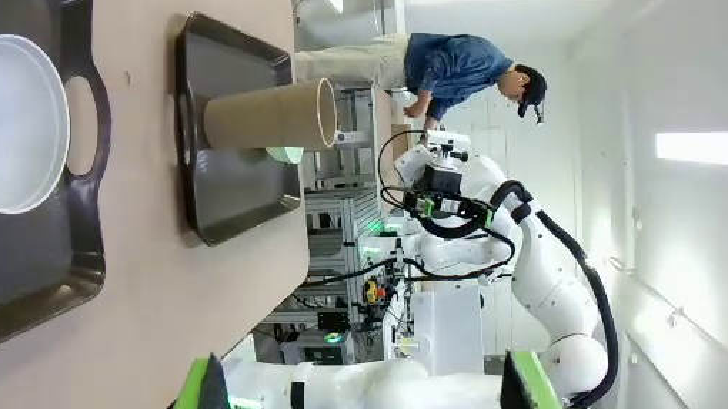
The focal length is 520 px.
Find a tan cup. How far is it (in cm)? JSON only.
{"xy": [294, 114], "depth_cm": 59.3}
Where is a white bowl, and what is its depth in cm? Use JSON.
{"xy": [12, 104], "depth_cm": 28.7}
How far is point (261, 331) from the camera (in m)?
3.04
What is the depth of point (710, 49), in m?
2.55
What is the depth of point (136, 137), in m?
0.48
